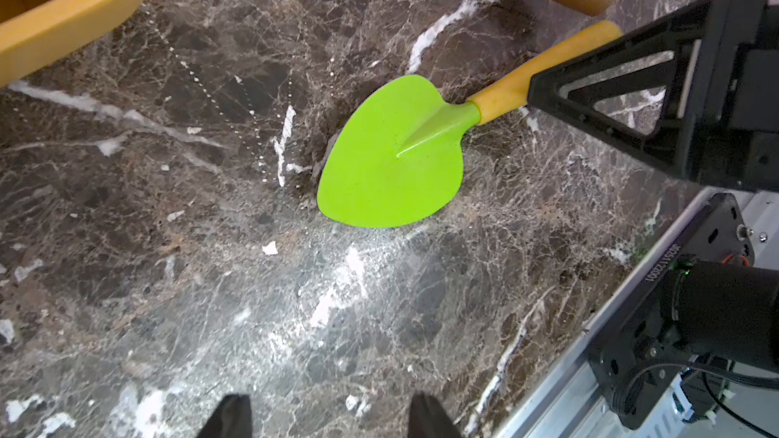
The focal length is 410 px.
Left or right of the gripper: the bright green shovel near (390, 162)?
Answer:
right
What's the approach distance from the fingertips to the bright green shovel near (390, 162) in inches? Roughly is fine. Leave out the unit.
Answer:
5
